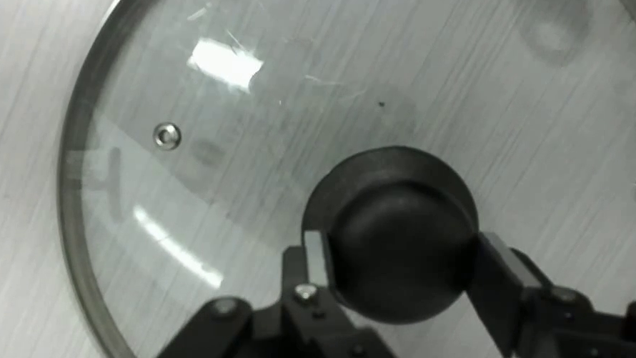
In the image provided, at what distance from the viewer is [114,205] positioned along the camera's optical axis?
8.47 inches

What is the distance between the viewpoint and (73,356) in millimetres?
229

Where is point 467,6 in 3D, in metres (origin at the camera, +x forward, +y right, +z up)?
(0.203, 0.056, 0.065)

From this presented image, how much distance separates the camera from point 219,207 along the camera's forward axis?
0.715ft

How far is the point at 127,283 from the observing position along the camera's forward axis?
22.2 centimetres

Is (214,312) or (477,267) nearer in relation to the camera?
(214,312)

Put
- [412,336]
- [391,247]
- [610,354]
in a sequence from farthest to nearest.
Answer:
[412,336] > [391,247] > [610,354]

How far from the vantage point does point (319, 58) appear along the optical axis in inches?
8.12

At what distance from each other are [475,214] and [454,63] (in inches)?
2.61

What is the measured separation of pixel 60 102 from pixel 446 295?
16.5cm

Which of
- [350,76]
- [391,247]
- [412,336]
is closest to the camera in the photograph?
[391,247]

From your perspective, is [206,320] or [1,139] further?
[1,139]

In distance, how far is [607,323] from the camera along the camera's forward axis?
0.121 meters

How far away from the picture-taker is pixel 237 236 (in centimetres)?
22.0

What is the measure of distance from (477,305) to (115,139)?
14.9cm

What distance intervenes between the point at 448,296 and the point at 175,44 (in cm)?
13.6

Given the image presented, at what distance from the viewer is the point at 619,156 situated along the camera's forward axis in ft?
0.706

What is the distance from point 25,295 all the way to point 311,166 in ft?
0.448

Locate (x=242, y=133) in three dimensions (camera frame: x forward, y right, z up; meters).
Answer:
(0.211, -0.030, 0.018)

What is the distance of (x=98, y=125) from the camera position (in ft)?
0.683

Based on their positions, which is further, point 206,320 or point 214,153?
point 214,153

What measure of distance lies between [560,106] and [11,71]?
0.713 feet

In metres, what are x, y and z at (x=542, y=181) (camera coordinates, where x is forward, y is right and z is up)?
(0.217, 0.091, -0.001)
